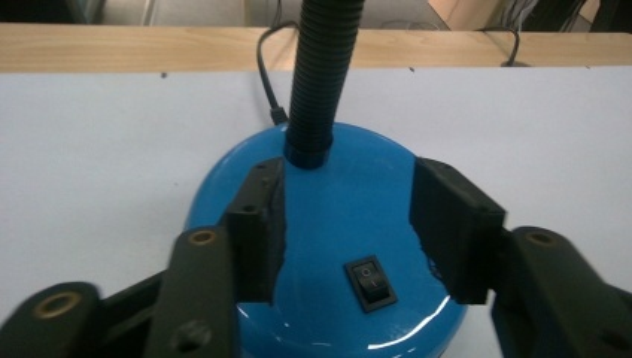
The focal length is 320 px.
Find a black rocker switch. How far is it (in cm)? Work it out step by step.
Position in the image: (365, 272)
Opposite edges: (360, 260), (381, 306)
Size in the image = √((381 - 360)² + (306 - 260)²) = 51 px
Real size ≈ 2.0 cm
Distance = focal length × real size / size in the image = 320 × 2.0 / 51 = 12.5 cm
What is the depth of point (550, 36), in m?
0.40
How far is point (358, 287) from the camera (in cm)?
13.1
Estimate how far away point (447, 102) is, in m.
0.26
